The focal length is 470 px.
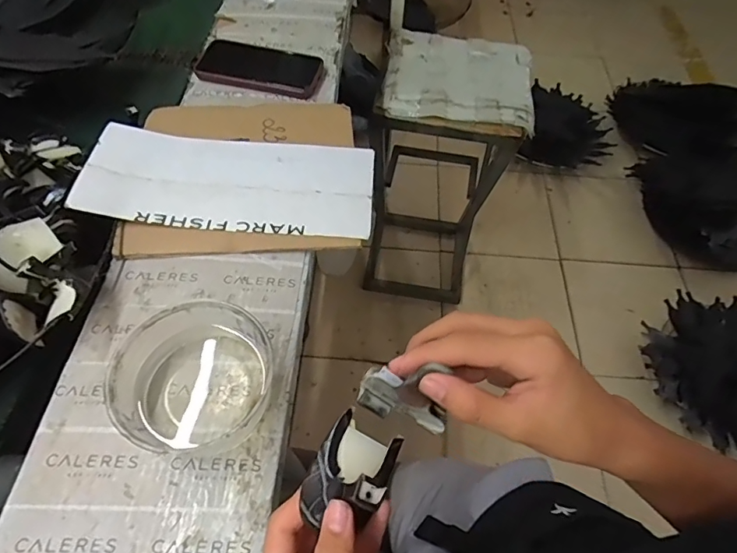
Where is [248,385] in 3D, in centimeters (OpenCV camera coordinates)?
(-10.3, 9.3, 40.3)

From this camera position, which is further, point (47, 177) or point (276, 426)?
point (47, 177)

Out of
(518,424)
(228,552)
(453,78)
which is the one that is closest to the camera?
(518,424)

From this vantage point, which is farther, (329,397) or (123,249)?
(329,397)

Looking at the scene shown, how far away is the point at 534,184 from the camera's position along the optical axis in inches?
66.54

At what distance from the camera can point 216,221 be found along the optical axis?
488 millimetres

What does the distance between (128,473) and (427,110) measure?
74.8 centimetres

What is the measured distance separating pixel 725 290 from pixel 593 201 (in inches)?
19.50

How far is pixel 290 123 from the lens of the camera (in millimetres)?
570

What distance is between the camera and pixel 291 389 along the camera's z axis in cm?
41.5

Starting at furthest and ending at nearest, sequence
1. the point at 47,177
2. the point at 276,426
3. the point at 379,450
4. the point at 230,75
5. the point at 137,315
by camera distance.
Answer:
the point at 230,75
the point at 47,177
the point at 137,315
the point at 276,426
the point at 379,450

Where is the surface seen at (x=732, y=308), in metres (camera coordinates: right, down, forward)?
(1.095, 0.095, 1.376)

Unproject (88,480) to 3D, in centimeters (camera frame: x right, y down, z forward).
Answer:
(-21.5, 15.6, 36.7)

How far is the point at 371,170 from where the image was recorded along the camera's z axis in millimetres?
528

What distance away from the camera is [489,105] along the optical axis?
876 millimetres

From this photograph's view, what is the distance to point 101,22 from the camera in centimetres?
78.9

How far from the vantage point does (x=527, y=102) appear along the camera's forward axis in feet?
2.948

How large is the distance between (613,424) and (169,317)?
0.330m

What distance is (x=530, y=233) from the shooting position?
5.032 ft

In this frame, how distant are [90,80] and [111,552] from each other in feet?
2.172

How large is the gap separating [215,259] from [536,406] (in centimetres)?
33.9

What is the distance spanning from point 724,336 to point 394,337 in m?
0.944

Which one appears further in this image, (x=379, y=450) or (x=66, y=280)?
(x=66, y=280)
